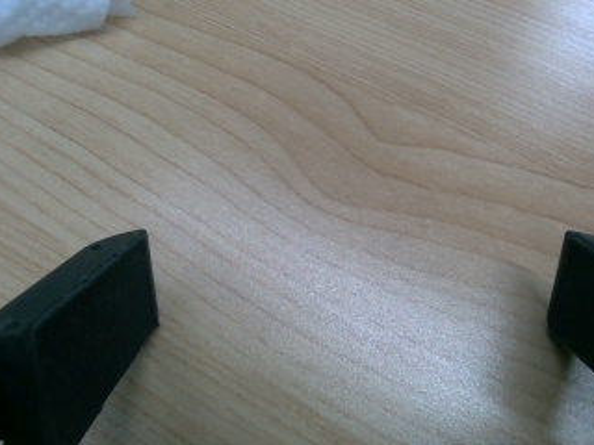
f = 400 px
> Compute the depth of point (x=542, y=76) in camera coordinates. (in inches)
It's roughly 5.0 in from the lens.
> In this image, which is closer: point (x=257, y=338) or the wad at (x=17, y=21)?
Point (x=257, y=338), it seems.
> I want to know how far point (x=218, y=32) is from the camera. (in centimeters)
14.2 cm.
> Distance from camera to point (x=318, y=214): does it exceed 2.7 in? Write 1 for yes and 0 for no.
1
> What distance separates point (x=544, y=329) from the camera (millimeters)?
95 mm, roughly.
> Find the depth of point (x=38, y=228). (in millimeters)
112 mm, roughly.
